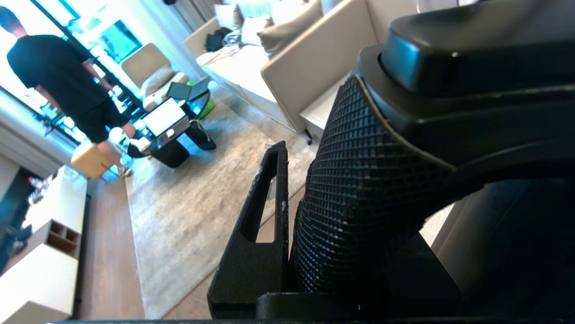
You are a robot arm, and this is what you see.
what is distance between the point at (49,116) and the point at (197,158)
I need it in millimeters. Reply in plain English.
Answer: Straight-line distance, the point at (49,116) to the point at (197,158): 2531 millimeters.
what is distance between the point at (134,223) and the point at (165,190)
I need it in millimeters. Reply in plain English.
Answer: Straight-line distance, the point at (134,223) to the point at (165,190): 401 millimeters.
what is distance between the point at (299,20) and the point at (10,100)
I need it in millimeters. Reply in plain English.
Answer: Straight-line distance, the point at (299,20) to the point at (10,100): 4054 millimeters.
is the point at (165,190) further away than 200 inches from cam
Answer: no
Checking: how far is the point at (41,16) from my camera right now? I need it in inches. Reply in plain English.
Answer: Along the camera's viewing axis, the point at (41,16) is 138 inches out.
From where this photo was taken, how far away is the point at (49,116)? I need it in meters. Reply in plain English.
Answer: The distance from the camera to the point at (49,116) is 3.82 meters.
